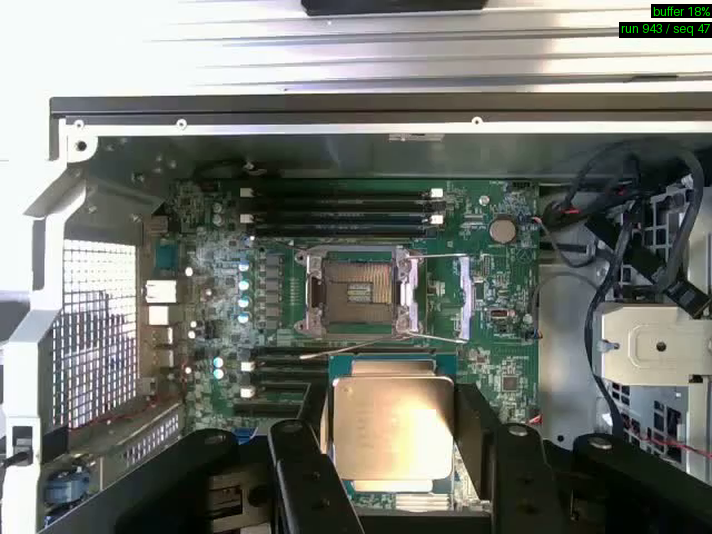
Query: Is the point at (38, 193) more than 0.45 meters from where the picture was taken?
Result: No.
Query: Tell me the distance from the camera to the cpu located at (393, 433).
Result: The cpu located at (393, 433) sits about 0.138 meters away.
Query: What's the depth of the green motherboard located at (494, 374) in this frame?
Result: It's about 0.348 meters away.
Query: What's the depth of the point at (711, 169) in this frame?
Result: Roughly 0.268 meters from the viewpoint.
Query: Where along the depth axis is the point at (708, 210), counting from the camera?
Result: Depth: 0.263 meters.
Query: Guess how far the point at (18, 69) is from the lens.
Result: Somewhere near 0.392 meters.
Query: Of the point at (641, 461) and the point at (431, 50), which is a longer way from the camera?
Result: Probably the point at (431, 50).
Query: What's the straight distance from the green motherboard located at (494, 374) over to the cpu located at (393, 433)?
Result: Around 0.234 meters.
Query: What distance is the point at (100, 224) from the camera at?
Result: Around 0.264 meters.
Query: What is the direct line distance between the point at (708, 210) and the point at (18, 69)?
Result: Looks like 0.554 meters.
